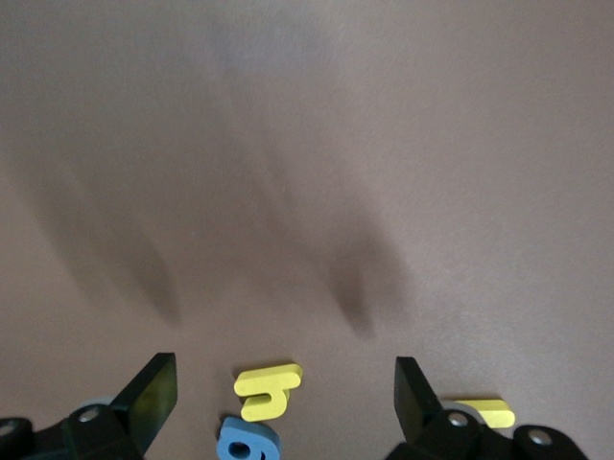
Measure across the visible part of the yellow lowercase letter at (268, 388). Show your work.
Actual size: about 2.5 cm
Edge pixels: (265, 367), (274, 418)
Apparent size = sqrt((274 - 265)^2 + (418 - 367)^2) = 52 px
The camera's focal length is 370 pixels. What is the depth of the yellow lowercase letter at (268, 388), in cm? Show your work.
Distance = focal length * actual size / apparent size = 370 * 2.5 / 52 = 17.8 cm
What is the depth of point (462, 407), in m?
0.177
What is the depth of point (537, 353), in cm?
17.6
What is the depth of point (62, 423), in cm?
10.2
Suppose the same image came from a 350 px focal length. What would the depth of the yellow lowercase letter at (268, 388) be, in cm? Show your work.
Distance = focal length * actual size / apparent size = 350 * 2.5 / 52 = 16.8 cm
